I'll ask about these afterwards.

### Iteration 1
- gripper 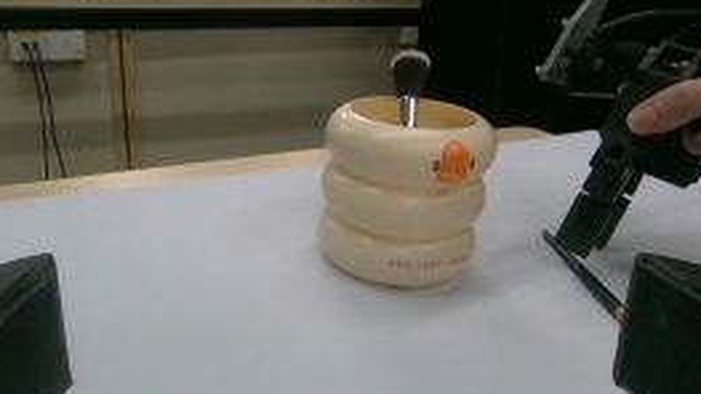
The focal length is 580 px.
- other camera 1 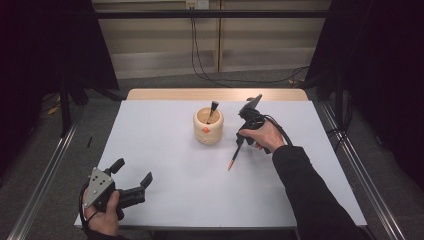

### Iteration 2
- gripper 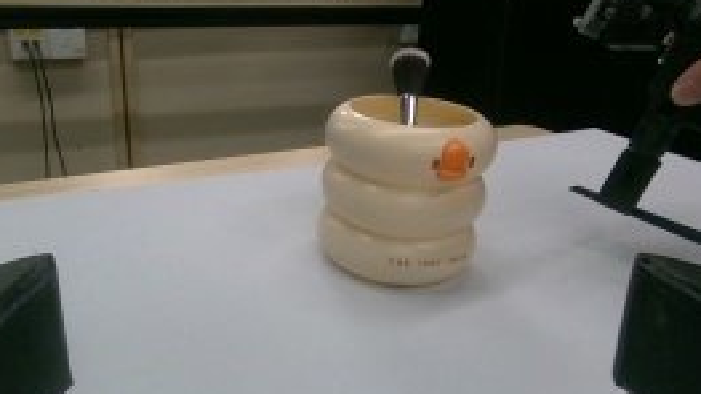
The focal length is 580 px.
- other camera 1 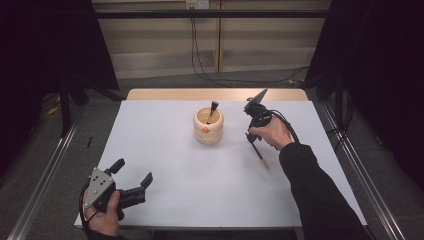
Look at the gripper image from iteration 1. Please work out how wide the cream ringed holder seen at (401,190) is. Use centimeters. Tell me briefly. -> 9.4 centimetres
